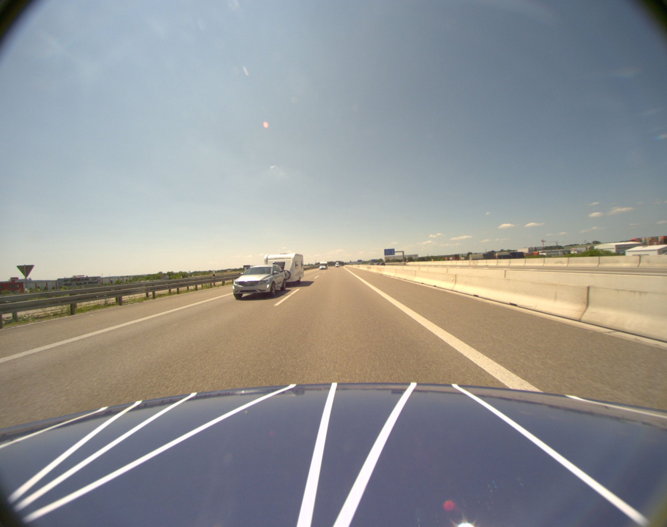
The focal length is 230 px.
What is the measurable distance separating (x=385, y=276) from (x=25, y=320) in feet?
79.1

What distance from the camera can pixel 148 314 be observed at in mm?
8943

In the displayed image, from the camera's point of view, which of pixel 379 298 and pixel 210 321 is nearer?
pixel 210 321

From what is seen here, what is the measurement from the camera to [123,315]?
890 cm

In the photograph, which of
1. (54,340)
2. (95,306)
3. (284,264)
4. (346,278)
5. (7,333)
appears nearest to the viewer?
(54,340)

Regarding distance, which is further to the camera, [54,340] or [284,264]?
[284,264]

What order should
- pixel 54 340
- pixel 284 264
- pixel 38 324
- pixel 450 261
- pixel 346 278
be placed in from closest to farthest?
pixel 54 340 < pixel 38 324 < pixel 284 264 < pixel 346 278 < pixel 450 261

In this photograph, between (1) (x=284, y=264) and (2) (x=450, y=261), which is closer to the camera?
(1) (x=284, y=264)

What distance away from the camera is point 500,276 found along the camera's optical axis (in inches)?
452

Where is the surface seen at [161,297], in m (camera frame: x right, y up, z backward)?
(-10.82, -1.97, -14.63)

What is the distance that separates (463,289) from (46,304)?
16.0 meters

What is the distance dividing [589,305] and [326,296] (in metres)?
9.15

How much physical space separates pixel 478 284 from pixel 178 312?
1187 cm

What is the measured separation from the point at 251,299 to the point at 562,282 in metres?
13.0

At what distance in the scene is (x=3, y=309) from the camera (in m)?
7.11

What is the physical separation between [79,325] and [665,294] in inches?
647

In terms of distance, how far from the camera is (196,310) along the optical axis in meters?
9.37

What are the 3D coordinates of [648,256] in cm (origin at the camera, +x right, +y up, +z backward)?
(2890, 89, -2156)

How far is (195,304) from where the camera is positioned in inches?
428

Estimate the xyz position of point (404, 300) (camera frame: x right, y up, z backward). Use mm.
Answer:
(2953, -1440, -9893)

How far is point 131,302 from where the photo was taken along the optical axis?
492 inches

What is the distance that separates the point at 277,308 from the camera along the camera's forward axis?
9.17 metres

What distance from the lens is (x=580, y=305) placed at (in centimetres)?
536
